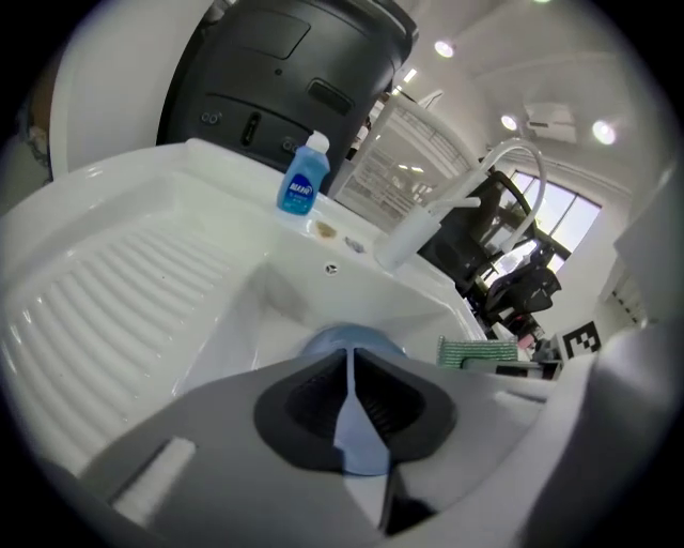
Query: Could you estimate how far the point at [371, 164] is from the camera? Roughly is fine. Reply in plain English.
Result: Roughly 59cm from the viewpoint.
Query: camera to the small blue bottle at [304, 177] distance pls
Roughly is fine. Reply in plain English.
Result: That's 19cm.
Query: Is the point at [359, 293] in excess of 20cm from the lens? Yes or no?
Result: Yes
